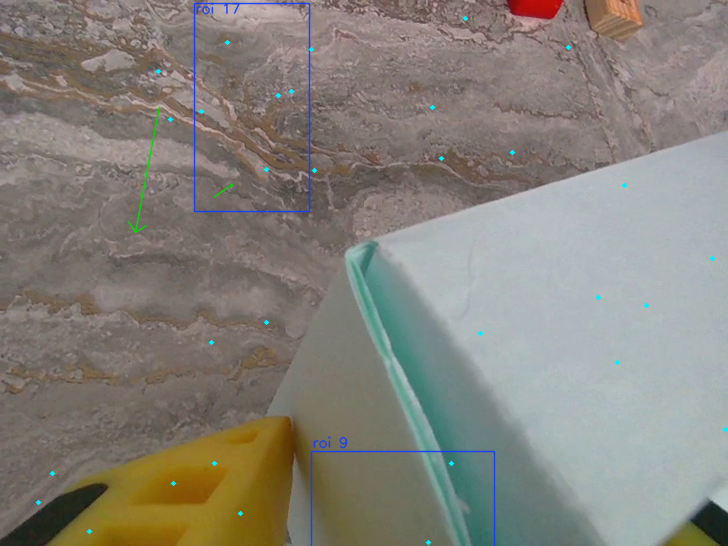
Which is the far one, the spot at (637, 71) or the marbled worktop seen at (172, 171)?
The spot at (637, 71).
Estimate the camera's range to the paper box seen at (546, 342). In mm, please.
~64 millimeters.
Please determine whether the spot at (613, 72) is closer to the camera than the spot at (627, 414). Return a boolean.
False
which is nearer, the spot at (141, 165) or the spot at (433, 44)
The spot at (141, 165).
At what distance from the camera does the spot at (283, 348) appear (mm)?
~144 millimeters.
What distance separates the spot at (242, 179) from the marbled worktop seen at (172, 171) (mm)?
~23 millimeters.
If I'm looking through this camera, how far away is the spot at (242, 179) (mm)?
~158 millimeters.
